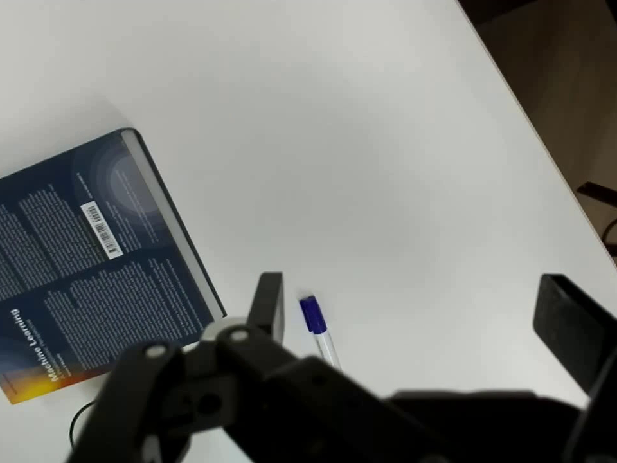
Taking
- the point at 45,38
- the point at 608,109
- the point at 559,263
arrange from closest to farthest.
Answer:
the point at 45,38 < the point at 559,263 < the point at 608,109

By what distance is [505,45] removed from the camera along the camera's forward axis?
3.867ft

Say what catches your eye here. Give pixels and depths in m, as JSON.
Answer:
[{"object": "marker", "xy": [313, 316], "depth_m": 0.484}]

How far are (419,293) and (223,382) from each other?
0.394 metres

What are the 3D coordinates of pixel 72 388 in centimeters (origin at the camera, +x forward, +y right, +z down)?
(53.8, -26.4, 17.7)

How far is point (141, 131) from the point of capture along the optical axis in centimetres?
44.7

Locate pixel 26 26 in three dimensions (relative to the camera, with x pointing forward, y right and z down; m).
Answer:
(0.423, -0.247, -0.180)

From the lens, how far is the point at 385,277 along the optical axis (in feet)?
1.572

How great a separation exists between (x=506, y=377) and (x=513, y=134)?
0.262m

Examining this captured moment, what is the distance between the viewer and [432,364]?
50.6cm

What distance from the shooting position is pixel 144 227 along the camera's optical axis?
43.7cm

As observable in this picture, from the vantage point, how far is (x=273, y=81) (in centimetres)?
42.7

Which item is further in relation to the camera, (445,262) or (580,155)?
(580,155)

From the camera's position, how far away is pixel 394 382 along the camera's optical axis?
20.28 inches

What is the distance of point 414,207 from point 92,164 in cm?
29.8

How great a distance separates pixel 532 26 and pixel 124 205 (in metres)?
1.141

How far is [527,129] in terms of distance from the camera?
1.399 ft

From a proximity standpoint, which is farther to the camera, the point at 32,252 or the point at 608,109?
the point at 608,109
